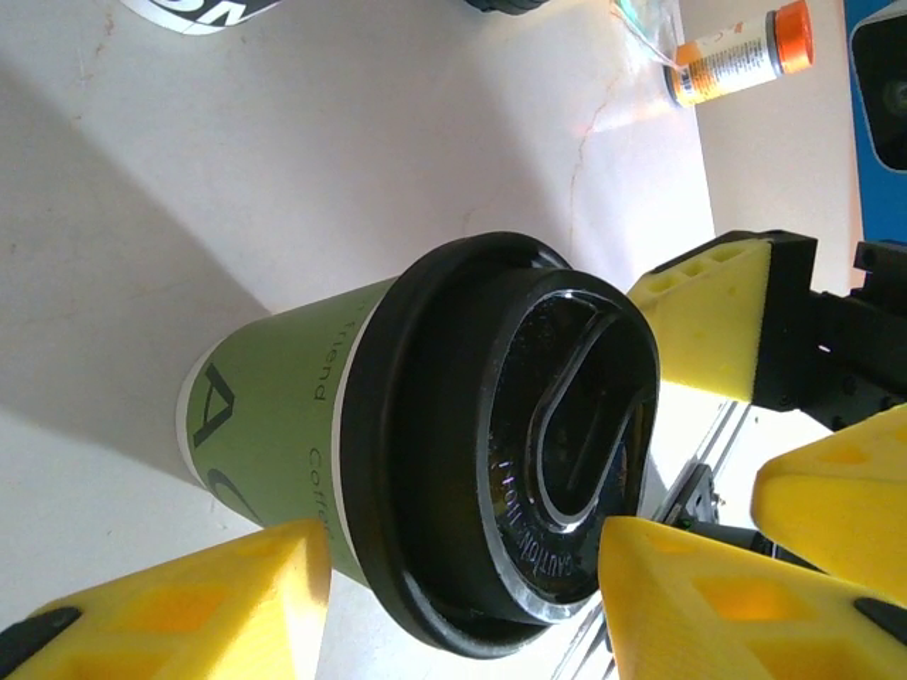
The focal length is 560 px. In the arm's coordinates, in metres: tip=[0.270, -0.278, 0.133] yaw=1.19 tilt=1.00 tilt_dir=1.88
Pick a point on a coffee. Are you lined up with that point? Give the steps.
Coffee: pixel (425, 452)
Going straight down, the gripper lands at: (463, 546)
Error right in the image ≈ -0.006 m
Error up in the image ≈ 0.016 m
Image right, in the arm's axes = (cos(yaw), sin(yaw)) = (cos(1.19), sin(1.19)) = (0.372, 0.928)
Image up, in the arm's axes = (-sin(yaw), cos(yaw)) = (-0.928, 0.372)
Move = error right × image right + error up × image up = -0.006 × (0.372, 0.928) + 0.016 × (-0.928, 0.372) = (-0.017, 0.000) m
New position = tip + move = (0.270, -0.278) + (-0.017, 0.000) = (0.253, -0.278) m
Distance to move = √((-0.017)² + 0.000²) = 0.017 m
Lined up (within 0.02 m)? 0.017 < 0.02, so yes
